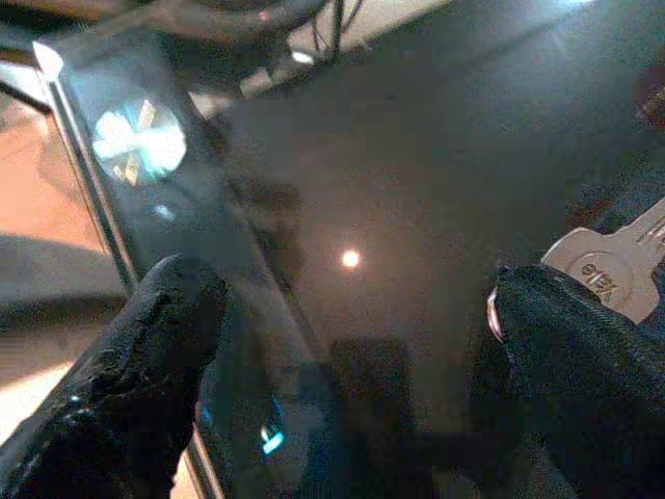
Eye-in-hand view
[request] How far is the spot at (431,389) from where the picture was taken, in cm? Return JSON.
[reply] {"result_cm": 10.9}
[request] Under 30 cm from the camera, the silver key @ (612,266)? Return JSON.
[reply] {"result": true}
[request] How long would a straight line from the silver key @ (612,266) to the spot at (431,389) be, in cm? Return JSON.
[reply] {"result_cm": 5.8}
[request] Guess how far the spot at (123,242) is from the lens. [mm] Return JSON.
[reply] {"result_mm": 137}
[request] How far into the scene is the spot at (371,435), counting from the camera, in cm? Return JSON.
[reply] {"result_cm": 11.0}
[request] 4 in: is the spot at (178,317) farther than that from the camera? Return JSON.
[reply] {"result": false}
